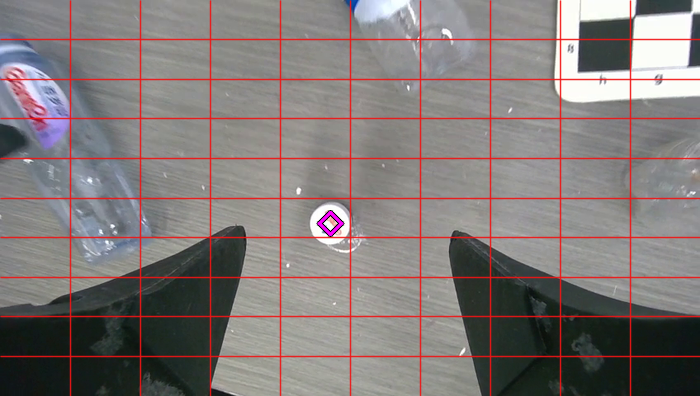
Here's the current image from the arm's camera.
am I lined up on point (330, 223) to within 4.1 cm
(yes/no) No.
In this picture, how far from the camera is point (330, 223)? 27.4 cm or so.
